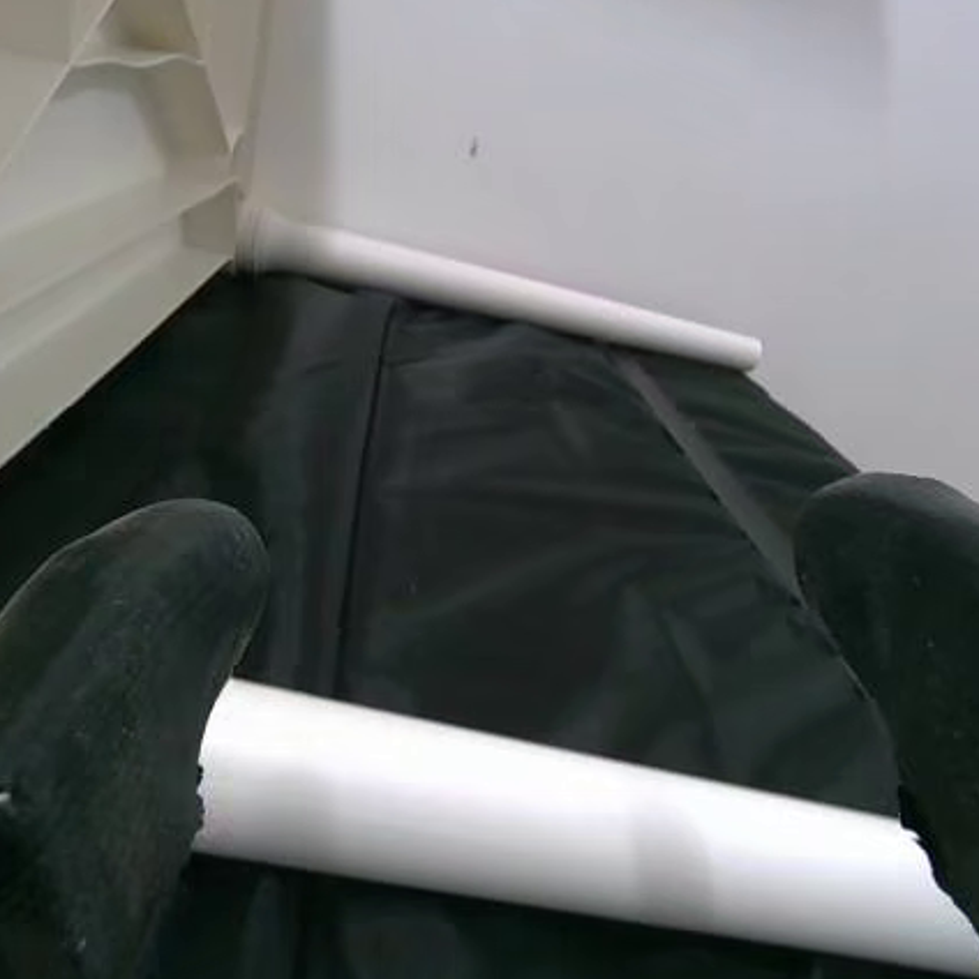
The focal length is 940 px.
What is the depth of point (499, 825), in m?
0.182
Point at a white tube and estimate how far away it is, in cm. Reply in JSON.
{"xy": [273, 245], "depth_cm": 60.5}
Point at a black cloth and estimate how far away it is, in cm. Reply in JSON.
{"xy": [504, 557], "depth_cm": 32.9}
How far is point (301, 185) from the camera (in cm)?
62.7
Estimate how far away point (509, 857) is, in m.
0.181
